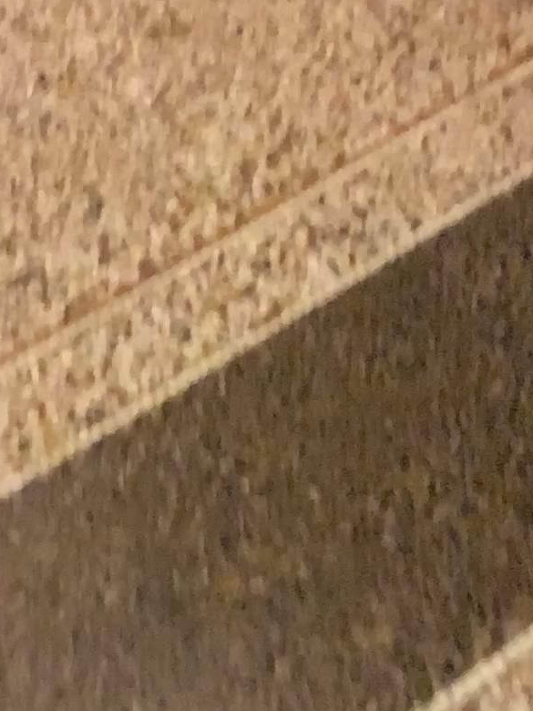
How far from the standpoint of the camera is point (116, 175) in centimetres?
208

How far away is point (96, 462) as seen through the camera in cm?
169

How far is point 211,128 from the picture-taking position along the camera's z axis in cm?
213

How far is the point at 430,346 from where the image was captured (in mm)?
1768

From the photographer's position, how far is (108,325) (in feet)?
6.09

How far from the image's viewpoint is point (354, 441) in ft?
5.48

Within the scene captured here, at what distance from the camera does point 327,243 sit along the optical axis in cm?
192
